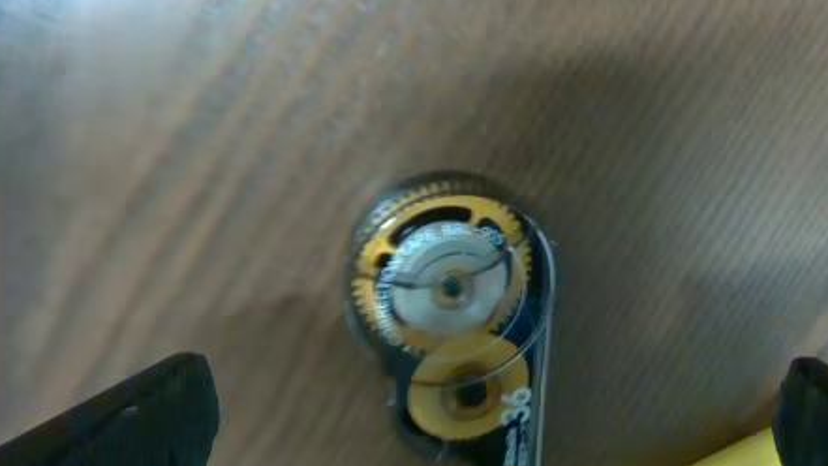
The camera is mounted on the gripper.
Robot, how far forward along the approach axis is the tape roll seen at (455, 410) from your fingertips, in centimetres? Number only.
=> 3.6
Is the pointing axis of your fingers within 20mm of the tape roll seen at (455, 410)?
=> Nope.
